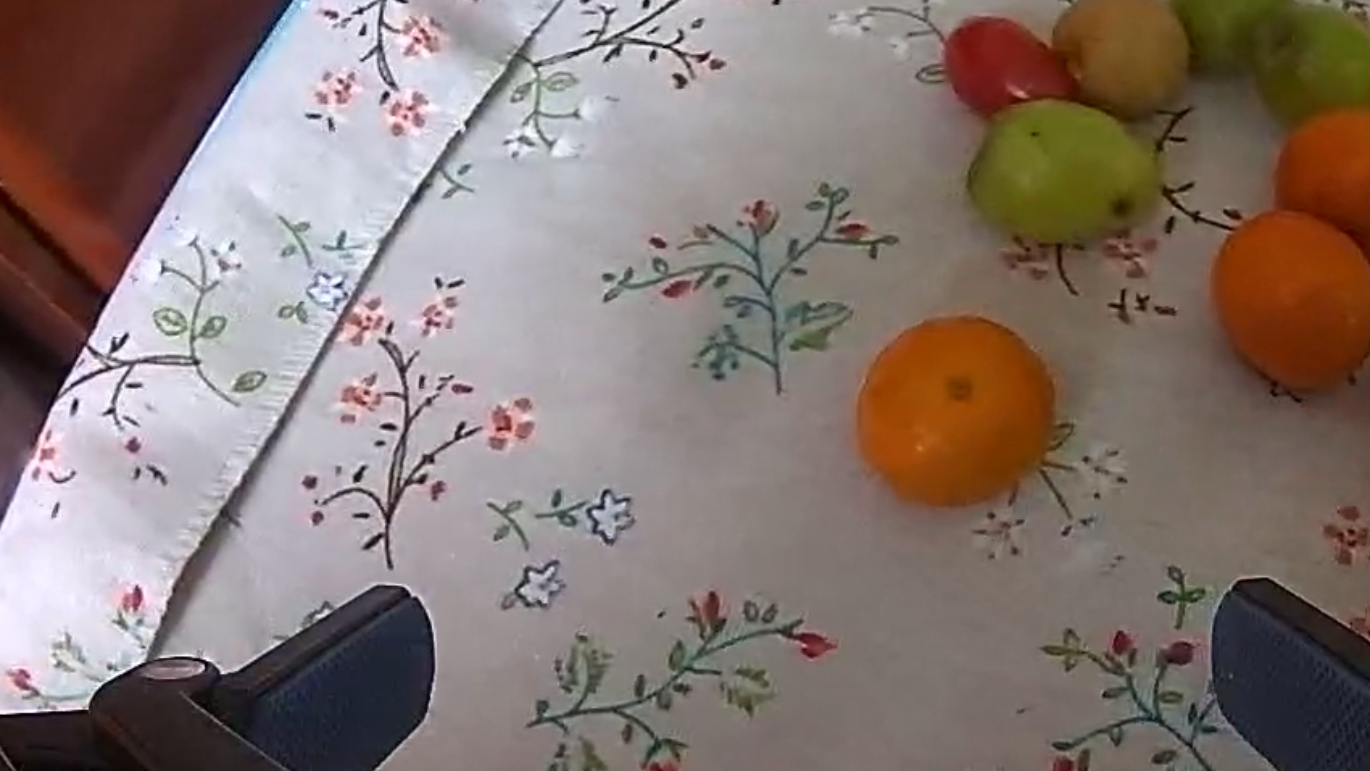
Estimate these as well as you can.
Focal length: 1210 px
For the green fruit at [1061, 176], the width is 0.04 metres.
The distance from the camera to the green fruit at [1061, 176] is 0.22 metres.
